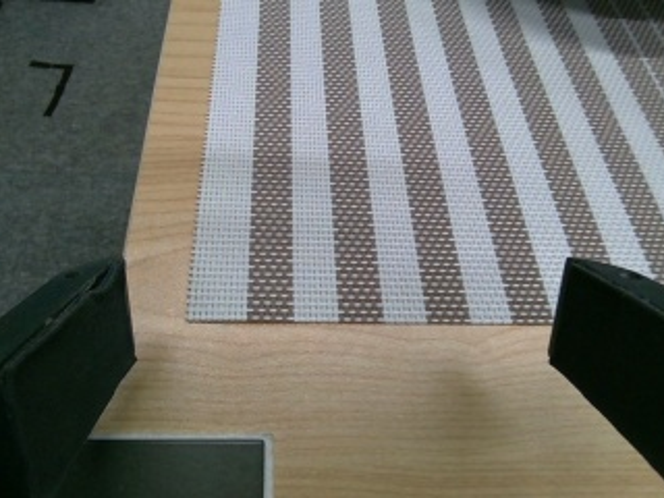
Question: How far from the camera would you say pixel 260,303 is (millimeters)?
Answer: 112 mm

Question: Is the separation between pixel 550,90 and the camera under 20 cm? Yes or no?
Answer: yes

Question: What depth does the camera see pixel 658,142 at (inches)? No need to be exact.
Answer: 6 in

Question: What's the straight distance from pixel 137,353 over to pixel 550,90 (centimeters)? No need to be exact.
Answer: 16 cm

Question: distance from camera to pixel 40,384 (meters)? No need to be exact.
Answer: 0.06 m

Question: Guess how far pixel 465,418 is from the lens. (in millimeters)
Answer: 106 mm

